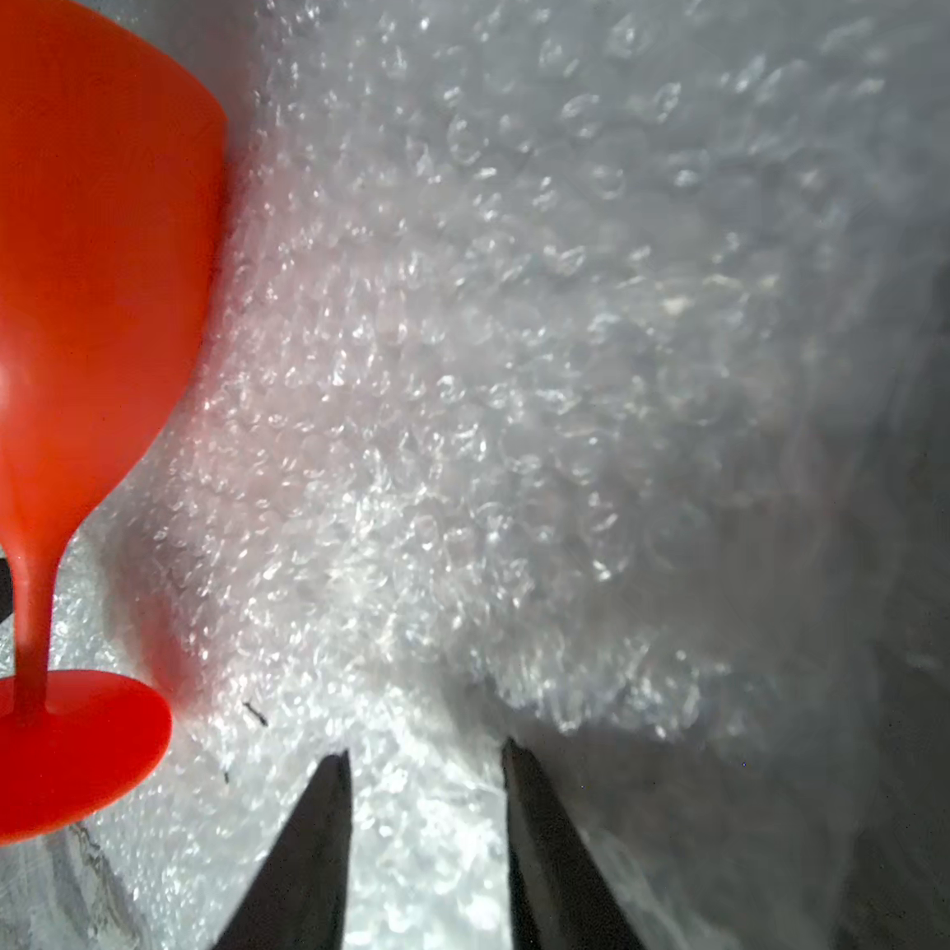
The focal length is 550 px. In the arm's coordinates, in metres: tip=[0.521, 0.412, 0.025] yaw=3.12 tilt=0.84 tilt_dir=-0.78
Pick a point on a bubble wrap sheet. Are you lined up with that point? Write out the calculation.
Bubble wrap sheet: at (487, 505)
Where the gripper would land if it went straight down: (470, 773)
Offset right in the picture ≈ 0.005 m
Offset up in the picture ≈ 0.046 m
Picture right, in the arm's axes = (cos(yaw), sin(yaw)) = (cos(3.12), sin(3.12)) = (-1.000, 0.022)
Picture up, in the arm's axes = (-sin(yaw), cos(yaw)) = (-0.022, -1.000)
Move = offset right · picture right + offset up · picture up = 0.005 · (-1.000, 0.022) + 0.046 · (-0.022, -1.000) = (-0.006, -0.046) m
Goal = tip + move = (0.521, 0.412) + (-0.006, -0.046) = (0.515, 0.366) m
Length of the move = √((-0.006)² + (-0.046)²) = 0.046 m
Lined up (within 0.02 m)? 0.046 ≥ 0.02, so no
